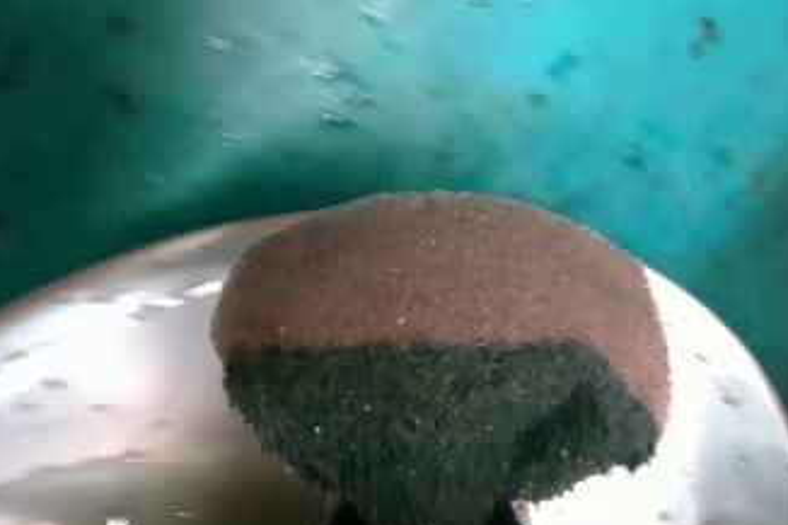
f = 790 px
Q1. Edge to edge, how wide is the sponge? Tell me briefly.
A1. The sponge has a width of 43 millimetres.

